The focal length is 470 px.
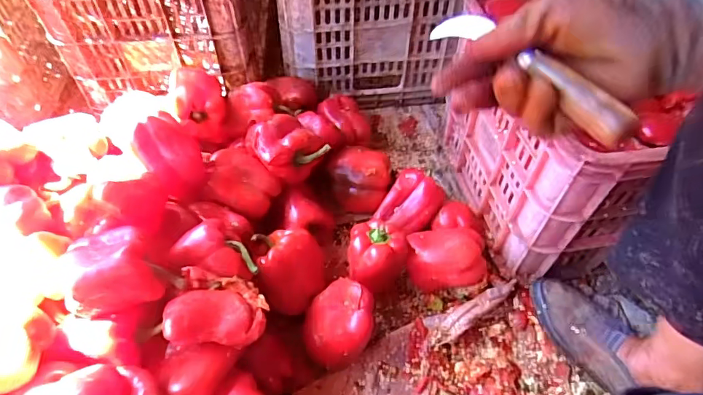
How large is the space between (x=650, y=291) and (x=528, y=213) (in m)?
0.15

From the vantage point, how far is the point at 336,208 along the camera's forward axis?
865 mm

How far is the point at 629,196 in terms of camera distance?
0.58 metres

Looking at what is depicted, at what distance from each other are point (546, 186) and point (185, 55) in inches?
24.71

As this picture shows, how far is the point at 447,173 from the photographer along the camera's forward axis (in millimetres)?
842

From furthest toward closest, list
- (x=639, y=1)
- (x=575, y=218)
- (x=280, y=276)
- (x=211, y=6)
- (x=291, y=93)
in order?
(x=291, y=93) > (x=211, y=6) > (x=280, y=276) > (x=575, y=218) > (x=639, y=1)

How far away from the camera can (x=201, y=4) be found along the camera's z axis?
736 millimetres

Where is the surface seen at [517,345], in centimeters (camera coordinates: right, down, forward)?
(23.3, 20.8, 69.9)

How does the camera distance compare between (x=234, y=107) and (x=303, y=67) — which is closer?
(x=234, y=107)

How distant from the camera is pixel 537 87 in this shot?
33.1 cm

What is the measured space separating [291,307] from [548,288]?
0.36m

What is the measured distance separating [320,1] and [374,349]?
1.780 feet

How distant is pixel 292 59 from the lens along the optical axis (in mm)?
855

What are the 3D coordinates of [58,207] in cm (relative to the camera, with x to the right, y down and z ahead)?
(-39.8, 1.3, 61.9)

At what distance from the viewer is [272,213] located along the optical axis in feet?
2.44

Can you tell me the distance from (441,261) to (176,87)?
0.48 m

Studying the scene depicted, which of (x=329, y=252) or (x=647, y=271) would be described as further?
(x=329, y=252)

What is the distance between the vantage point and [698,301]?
1.624 ft

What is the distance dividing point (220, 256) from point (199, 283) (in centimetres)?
4.3

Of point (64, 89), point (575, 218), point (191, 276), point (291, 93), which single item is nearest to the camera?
point (191, 276)

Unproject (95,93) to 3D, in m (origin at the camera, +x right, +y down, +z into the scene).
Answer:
(-0.499, -0.202, 0.882)

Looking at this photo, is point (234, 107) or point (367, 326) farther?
point (234, 107)

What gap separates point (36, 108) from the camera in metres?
0.91
